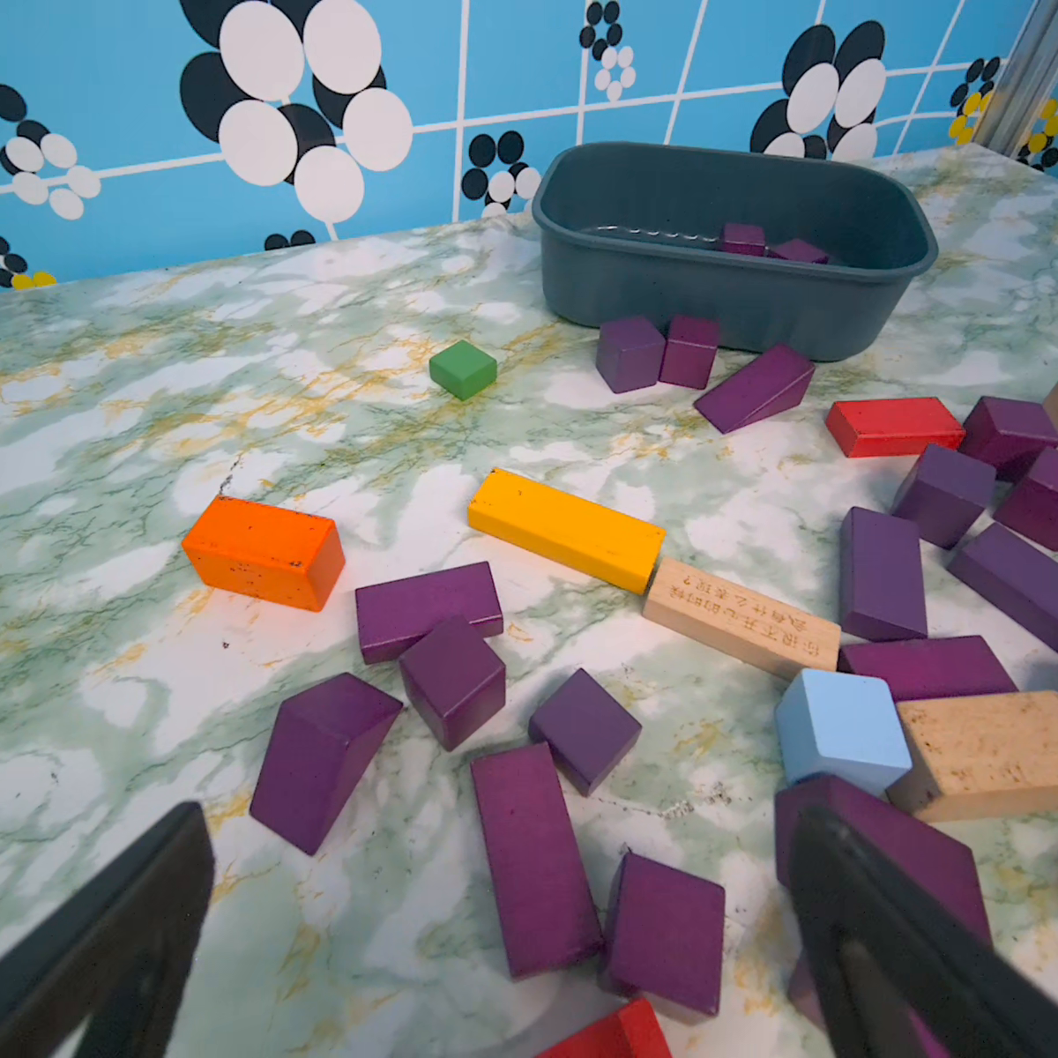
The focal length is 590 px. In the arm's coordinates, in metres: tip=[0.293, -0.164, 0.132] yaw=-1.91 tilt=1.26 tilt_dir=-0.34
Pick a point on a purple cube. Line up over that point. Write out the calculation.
Purple cube: pixel (331, 725)
Going straight down, the gripper lands at: (487, 977)
Gap right in the picture ≈ -0.054 m
Gap up in the picture ≈ 0.062 m
Picture right, in the arm's axes = (cos(yaw), sin(yaw)) = (cos(-1.91), sin(-1.91)) = (-0.333, -0.943)
Picture up, in the arm's axes = (-sin(yaw), cos(yaw)) = (0.943, -0.333)
Move = gap right × picture right + gap up × picture up = -0.054 × (-0.333, -0.943) + 0.062 × (0.943, -0.333) = (0.076, 0.030) m
Target = tip + move = (0.293, -0.164) + (0.076, 0.030) = (0.369, -0.134) m
Length of the move = √(0.076² + 0.030²) = 0.082 m
Lined up before the move (within 0.02 m)? 0.082 ≥ 0.02, so no
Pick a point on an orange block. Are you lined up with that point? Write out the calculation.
Orange block: pixel (267, 553)
Going straight down, the gripper lands at: (487, 977)
Gap right in the picture ≈ -0.093 m
Gap up in the picture ≈ 0.131 m
Picture right, in the arm's axes = (cos(yaw), sin(yaw)) = (cos(-1.91), sin(-1.91)) = (-0.333, -0.943)
Picture up, in the arm's axes = (-sin(yaw), cos(yaw)) = (0.943, -0.333)
Move = gap right × picture right + gap up × picture up = -0.093 × (-0.333, -0.943) + 0.131 × (0.943, -0.333) = (0.155, 0.044) m
Target = tip + move = (0.293, -0.164) + (0.155, 0.044) = (0.448, -0.120) m
Length of the move = √(0.155² + 0.044²) = 0.161 m
Lined up (within 0.02 m)? 0.161 ≥ 0.02, so no
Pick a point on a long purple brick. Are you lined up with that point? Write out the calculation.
Long purple brick: pixel (1037, 592)
Going straight down, the gripper lands at: (487, 977)
Gap right in the picture ≈ 0.237 m
Gap up in the picture ≈ 0.121 m
Picture right, in the arm's axes = (cos(yaw), sin(yaw)) = (cos(-1.91), sin(-1.91)) = (-0.333, -0.943)
Picture up, in the arm's axes = (-sin(yaw), cos(yaw)) = (0.943, -0.333)
Move = gap right × picture right + gap up × picture up = 0.237 × (-0.333, -0.943) + 0.121 × (0.943, -0.333) = (0.035, -0.264) m
Target = tip + move = (0.293, -0.164) + (0.035, -0.264) = (0.328, -0.428) m
Length of the move = √(0.035² + (-0.264)²) = 0.266 m
Lined up (within 0.02 m)? 0.266 ≥ 0.02, so no
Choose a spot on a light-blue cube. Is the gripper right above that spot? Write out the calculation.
Light-blue cube: pixel (838, 718)
Going straight down, the gripper lands at: (487, 977)
Gap right in the picture ≈ 0.121 m
Gap up in the picture ≈ 0.063 m
Picture right, in the arm's axes = (cos(yaw), sin(yaw)) = (cos(-1.91), sin(-1.91)) = (-0.333, -0.943)
Picture up, in the arm's axes = (-sin(yaw), cos(yaw)) = (0.943, -0.333)
Move = gap right × picture right + gap up × picture up = 0.121 × (-0.333, -0.943) + 0.063 × (0.943, -0.333) = (0.019, -0.135) m
Target = tip + move = (0.293, -0.164) + (0.019, -0.135) = (0.312, -0.299) m
Length of the move = √(0.019² + (-0.135)²) = 0.136 m
Lined up (within 0.02 m)? 0.136 ≥ 0.02, so no
